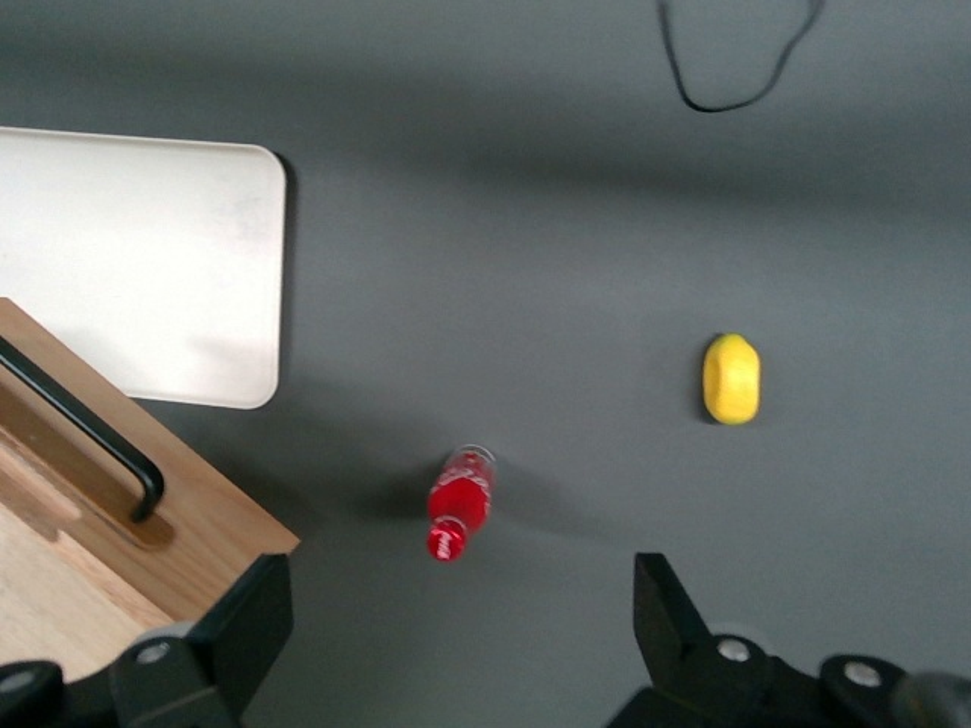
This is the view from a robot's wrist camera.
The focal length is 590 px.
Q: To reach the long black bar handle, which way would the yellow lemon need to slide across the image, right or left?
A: left
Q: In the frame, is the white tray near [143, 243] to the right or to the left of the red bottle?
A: left
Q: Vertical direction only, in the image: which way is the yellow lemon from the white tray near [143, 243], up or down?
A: down
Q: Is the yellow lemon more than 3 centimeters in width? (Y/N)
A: Y
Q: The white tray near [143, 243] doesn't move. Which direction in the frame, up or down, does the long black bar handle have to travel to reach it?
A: up
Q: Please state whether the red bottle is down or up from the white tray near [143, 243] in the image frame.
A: down
